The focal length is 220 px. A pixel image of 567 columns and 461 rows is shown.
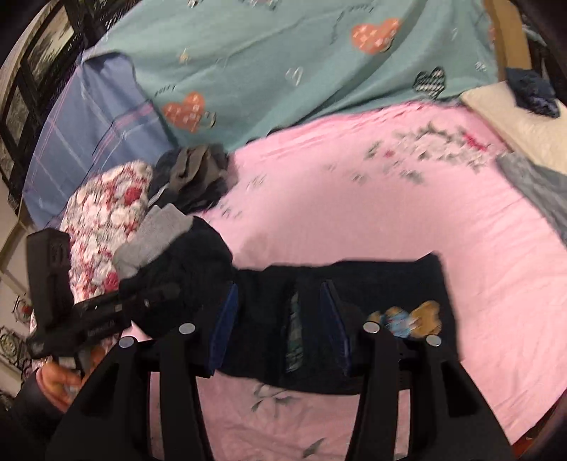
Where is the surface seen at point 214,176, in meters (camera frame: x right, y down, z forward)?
(-0.154, -0.129, 0.480)

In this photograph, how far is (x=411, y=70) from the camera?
1.338 feet

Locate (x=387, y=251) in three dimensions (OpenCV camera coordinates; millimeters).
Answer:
(152, 29, 285)

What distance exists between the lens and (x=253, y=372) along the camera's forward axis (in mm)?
226

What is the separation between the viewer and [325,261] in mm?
319

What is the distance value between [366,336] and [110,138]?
0.901 m

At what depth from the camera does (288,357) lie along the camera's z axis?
0.224 meters

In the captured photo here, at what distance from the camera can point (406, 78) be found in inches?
17.06

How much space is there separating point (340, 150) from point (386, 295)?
1.180ft

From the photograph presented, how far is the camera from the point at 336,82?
0.464 m

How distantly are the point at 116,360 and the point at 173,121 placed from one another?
71.3 centimetres

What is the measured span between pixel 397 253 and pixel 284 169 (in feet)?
1.080

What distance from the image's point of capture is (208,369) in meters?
0.062

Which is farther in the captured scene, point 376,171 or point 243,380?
point 376,171

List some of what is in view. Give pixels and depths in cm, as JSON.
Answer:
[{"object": "pink sheet", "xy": [354, 212], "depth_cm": 35.4}]

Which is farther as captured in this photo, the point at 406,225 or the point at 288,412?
the point at 406,225

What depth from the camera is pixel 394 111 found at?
1.554ft

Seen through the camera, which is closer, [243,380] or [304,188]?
[243,380]
